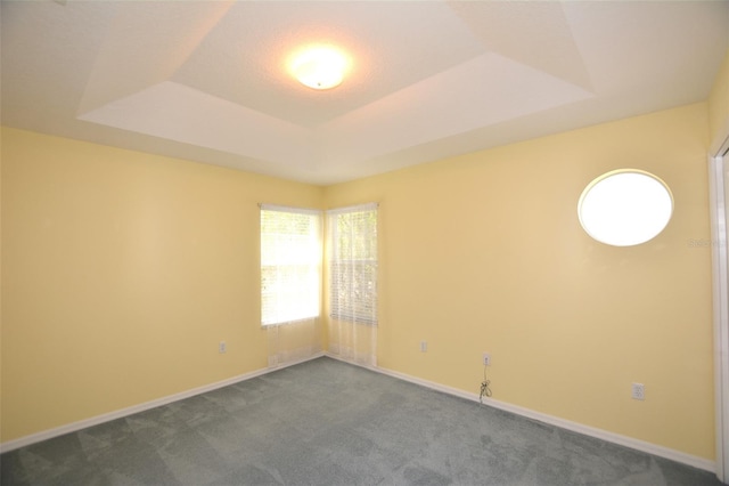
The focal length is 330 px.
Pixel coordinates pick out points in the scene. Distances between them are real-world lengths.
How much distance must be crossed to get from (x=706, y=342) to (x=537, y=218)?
1.33 metres

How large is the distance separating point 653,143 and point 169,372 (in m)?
4.50

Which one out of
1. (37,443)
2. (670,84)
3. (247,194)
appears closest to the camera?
(670,84)

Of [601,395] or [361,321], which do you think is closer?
[601,395]

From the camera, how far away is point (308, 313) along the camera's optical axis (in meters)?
4.46

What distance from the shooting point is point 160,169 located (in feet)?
10.4

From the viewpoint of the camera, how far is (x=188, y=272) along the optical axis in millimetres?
3355

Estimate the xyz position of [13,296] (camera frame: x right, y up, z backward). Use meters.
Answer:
(-2.61, -0.39, -2.43)

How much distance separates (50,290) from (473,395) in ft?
12.2

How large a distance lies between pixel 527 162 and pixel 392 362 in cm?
257

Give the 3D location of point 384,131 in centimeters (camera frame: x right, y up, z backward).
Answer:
(19, 105, -310)

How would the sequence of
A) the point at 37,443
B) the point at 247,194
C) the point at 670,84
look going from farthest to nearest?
the point at 247,194 > the point at 37,443 > the point at 670,84

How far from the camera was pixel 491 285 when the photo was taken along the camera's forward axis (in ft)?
10.1

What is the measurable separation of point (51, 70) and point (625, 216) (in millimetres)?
3647

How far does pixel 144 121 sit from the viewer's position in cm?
256

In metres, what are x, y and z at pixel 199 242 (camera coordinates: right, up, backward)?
(-1.73, 0.01, -3.44)

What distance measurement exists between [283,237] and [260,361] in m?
1.52

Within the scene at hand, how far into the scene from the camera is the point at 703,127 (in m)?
2.16

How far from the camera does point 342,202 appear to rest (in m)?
4.48

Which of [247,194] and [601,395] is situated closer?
[601,395]

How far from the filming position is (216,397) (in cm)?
326

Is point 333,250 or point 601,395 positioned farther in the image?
point 333,250

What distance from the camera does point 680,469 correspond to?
2.10 metres
